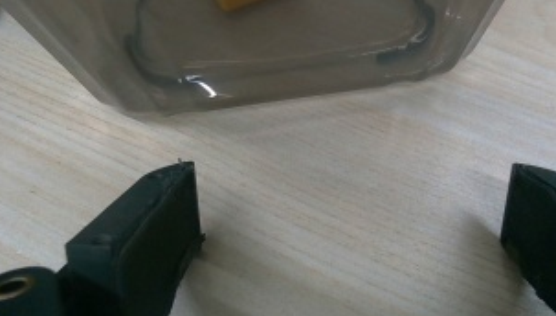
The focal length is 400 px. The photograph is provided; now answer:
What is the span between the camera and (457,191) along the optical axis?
4.16 inches

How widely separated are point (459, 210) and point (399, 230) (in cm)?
1.8

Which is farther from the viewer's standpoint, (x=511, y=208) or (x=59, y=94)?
(x=59, y=94)

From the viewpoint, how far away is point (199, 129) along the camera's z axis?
0.123 metres

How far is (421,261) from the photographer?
9.8cm

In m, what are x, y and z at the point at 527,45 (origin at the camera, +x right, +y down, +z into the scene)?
(0.086, -0.039, 0.129)

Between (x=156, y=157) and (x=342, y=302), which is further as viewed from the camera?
(x=156, y=157)

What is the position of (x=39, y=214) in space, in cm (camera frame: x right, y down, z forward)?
(-6.3, 1.5, 11.3)

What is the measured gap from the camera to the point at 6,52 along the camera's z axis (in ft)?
0.472

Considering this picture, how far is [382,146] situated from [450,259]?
0.037 m

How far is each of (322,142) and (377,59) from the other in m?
0.036

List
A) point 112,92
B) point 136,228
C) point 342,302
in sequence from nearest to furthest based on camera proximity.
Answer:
point 136,228
point 342,302
point 112,92

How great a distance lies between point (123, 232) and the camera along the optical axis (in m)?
0.065

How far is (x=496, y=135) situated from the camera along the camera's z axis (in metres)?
0.113

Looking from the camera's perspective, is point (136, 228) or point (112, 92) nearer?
point (136, 228)

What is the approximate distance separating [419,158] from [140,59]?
9.2 centimetres

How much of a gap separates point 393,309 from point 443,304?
0.040 feet

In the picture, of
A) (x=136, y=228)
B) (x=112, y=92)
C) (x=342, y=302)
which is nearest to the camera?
(x=136, y=228)

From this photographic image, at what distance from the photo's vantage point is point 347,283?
97 millimetres

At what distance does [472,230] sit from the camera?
0.100 meters

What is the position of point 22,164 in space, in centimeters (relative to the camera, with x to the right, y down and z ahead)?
(-7.2, 0.2, 12.1)

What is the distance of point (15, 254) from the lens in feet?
0.354
